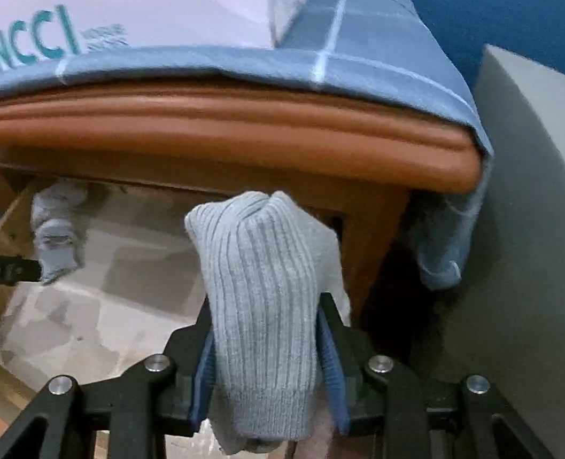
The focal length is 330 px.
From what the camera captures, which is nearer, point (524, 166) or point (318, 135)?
point (318, 135)

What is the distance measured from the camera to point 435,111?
0.108 meters

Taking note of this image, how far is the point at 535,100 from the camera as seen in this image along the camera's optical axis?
0.199 meters

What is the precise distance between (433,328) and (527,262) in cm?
19.0

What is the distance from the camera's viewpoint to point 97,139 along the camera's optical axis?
13.8 centimetres

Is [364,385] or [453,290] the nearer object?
[364,385]

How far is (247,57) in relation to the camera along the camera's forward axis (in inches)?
4.49

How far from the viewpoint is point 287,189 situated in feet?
0.616

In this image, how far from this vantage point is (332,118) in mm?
116

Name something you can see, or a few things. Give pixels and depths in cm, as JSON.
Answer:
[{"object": "grey ribbed knitted garment", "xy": [265, 298], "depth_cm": 9.6}]

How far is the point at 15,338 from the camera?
0.875 feet

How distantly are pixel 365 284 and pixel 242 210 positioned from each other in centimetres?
16.9

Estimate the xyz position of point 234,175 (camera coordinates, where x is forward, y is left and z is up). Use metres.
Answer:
(0.186, 0.028, 0.031)

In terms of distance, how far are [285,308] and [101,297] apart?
29.0 cm

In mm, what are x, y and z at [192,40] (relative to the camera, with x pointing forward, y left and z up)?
(144, 46, 97)

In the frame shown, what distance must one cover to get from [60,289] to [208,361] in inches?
12.88

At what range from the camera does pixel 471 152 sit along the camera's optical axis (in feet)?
0.377

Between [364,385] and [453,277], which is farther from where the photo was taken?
[453,277]
